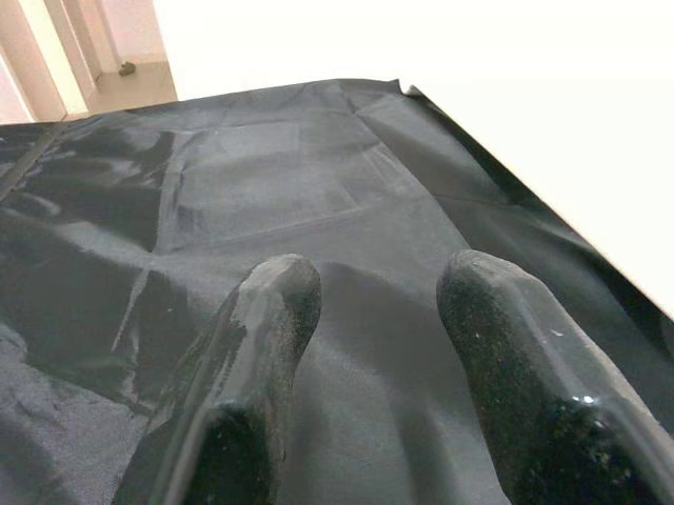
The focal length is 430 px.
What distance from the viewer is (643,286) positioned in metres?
0.219

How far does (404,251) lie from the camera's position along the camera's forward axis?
0.836 feet

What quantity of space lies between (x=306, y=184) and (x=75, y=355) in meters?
0.188

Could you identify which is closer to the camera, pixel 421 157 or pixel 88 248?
pixel 88 248

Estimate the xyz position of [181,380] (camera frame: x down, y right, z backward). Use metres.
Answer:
(0.019, -0.023, -0.062)

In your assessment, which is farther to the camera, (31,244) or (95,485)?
(31,244)

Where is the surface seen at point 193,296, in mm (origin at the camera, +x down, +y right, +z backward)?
(23, -77, -220)

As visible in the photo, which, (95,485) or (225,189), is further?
(225,189)

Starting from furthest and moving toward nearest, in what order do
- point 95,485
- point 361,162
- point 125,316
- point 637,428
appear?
point 361,162 > point 125,316 > point 95,485 > point 637,428

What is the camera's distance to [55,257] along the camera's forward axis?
0.252 meters

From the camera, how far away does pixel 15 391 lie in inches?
6.81

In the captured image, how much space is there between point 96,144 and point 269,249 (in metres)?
0.258

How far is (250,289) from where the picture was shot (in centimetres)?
7.5

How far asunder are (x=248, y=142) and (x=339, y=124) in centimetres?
9.3

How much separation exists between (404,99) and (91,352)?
399 millimetres

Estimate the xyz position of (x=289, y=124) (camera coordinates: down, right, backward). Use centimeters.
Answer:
(-12.6, -5.2, -42.4)

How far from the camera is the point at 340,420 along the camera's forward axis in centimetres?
16.4

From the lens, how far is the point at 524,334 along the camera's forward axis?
0.212ft

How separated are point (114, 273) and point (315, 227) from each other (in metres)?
0.120

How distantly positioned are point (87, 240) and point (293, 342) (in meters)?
0.239

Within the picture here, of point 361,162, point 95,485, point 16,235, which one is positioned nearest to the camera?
point 95,485

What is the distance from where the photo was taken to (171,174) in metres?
0.340

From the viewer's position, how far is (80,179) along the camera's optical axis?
13.42 inches
